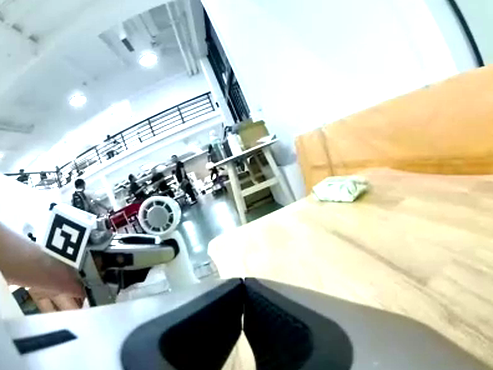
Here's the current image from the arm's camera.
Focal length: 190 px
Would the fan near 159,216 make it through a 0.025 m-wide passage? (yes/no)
No
